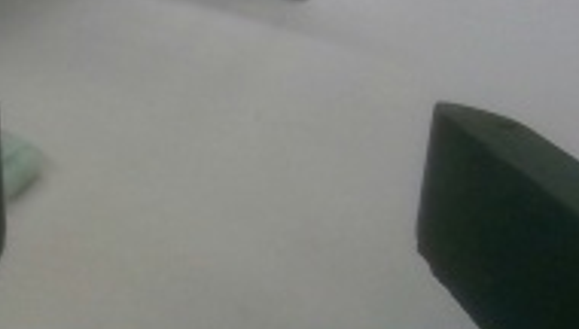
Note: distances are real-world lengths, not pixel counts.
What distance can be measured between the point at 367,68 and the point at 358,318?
0.402 feet

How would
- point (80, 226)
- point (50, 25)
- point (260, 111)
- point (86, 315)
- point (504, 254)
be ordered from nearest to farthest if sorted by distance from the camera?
point (504, 254)
point (86, 315)
point (80, 226)
point (260, 111)
point (50, 25)

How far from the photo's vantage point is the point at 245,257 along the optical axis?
8.82 inches

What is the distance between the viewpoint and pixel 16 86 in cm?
28.9

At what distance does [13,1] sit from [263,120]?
174 millimetres

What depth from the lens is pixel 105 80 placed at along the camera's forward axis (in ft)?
0.96

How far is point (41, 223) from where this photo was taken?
0.763 ft

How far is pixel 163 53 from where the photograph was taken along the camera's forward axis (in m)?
0.30

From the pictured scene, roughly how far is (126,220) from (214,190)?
1.34 inches

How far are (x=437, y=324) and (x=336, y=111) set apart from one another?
3.85 inches

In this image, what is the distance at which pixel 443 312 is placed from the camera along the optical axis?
0.696ft

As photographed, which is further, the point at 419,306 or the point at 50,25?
the point at 50,25

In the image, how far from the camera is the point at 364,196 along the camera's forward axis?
24.4cm

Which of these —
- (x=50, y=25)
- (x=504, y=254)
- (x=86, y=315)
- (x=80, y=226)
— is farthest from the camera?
(x=50, y=25)

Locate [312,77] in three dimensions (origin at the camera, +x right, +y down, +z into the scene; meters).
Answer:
(0.009, -0.038, 0.291)

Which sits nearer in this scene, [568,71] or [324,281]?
[324,281]

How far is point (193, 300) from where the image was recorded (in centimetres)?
21.2

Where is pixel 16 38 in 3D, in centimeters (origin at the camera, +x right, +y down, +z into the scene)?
(-13.9, -6.4, 31.7)

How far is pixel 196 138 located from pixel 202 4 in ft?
0.33

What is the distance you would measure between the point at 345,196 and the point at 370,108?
0.161 ft

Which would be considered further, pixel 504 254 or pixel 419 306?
pixel 419 306

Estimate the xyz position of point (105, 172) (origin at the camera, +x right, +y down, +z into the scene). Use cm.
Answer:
(-7.1, 0.3, 25.1)

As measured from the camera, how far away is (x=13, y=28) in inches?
12.74
